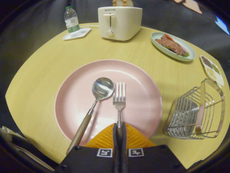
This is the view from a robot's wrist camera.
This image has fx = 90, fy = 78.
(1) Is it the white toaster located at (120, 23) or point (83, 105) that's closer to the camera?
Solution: point (83, 105)
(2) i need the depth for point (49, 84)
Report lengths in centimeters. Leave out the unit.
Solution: 22
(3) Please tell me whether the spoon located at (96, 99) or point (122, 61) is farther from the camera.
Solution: point (122, 61)
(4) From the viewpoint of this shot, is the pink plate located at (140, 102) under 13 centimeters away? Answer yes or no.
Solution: No.
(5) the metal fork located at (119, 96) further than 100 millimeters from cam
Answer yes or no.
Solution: Yes.
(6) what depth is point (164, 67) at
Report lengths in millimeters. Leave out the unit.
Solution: 231
